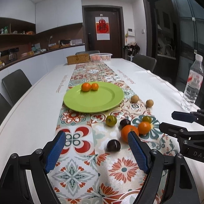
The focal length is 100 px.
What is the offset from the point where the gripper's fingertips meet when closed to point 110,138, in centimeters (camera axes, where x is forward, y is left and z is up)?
(8.3, -2.8, -4.2)

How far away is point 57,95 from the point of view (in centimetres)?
39.9

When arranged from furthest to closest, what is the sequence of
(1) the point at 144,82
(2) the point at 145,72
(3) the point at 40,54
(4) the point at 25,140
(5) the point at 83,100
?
(3) the point at 40,54
(2) the point at 145,72
(1) the point at 144,82
(5) the point at 83,100
(4) the point at 25,140

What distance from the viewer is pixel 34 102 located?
14.09 inches

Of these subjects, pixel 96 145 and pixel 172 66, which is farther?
pixel 172 66

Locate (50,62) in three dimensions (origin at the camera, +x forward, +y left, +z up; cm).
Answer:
(172.5, 107.8, 85.8)

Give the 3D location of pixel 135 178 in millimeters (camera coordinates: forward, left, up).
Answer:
(127, -65, -138)

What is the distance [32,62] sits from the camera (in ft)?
3.83

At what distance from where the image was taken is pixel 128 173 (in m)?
0.14

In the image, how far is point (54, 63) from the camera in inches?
69.17

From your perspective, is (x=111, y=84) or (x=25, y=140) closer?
(x=25, y=140)

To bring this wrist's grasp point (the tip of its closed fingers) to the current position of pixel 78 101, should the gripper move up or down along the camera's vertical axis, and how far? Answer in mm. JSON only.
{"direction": "up", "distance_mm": 44}

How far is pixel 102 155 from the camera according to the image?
175mm

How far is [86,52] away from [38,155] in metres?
1.43

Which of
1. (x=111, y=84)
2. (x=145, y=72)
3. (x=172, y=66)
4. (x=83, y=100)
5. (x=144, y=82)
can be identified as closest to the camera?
(x=83, y=100)

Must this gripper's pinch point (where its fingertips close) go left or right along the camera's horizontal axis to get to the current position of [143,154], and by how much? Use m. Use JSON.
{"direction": "right", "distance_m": 0.045}

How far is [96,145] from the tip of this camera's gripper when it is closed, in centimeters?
8.7

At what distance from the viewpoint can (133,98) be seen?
1.043 ft

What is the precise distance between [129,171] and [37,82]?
0.75 metres

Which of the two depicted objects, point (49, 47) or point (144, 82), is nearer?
point (144, 82)

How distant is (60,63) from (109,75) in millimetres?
1647

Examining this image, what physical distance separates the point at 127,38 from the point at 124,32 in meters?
0.19

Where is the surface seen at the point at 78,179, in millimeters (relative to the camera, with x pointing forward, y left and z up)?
(130, 41, -141)

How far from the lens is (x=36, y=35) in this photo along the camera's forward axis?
139.8 cm

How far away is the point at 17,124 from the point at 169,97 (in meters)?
0.62

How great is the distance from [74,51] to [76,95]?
1.77 m

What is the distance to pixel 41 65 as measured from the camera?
1.48 m
